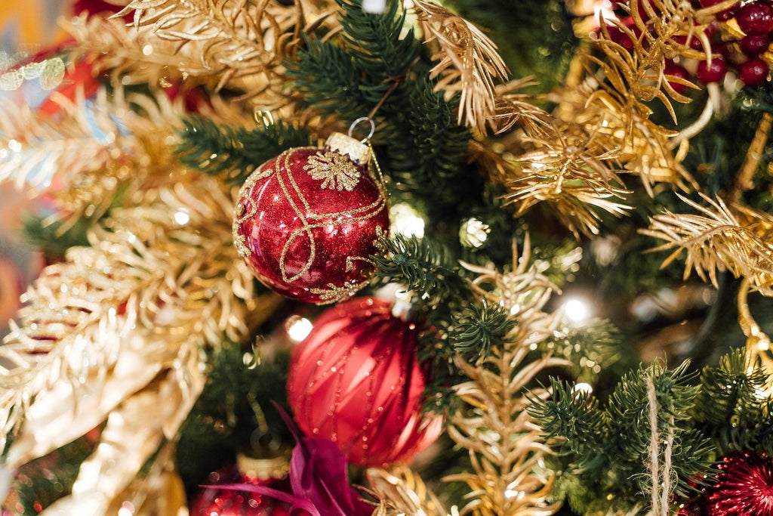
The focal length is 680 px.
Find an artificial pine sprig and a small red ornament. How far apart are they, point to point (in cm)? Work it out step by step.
Artificial pine sprig: at (234, 146), depth: about 34.1 cm
Small red ornament: at (312, 221), depth: about 28.8 cm
Offset in the image plane: about 6.1 cm
Depth offset = 34.1 - 28.8 = 5.3 cm
Total distance = sqrt(offset in the image plane^2 + depth offset^2) = sqrt(6.1^2 + 5.3^2) = 8.1 cm
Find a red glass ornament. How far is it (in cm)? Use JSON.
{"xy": [361, 384], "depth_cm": 31.3}
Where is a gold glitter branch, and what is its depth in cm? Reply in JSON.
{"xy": [569, 180], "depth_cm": 29.1}
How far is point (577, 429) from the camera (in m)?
0.28
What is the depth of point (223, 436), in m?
0.41
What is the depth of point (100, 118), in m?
0.40
